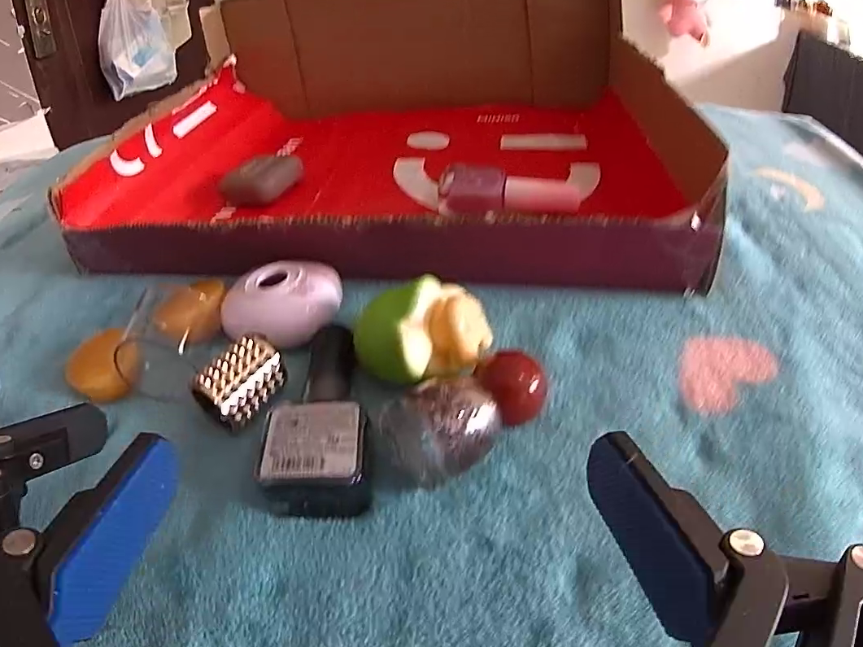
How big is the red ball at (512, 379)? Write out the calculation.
Real size ≈ 2.5 cm
Endpoints: (496, 353), (535, 416)
Size in pixels = √((535 - 496)² + (416 - 353)²) = 74 px
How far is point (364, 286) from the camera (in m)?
0.235
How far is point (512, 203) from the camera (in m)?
0.257
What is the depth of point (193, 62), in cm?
129.8
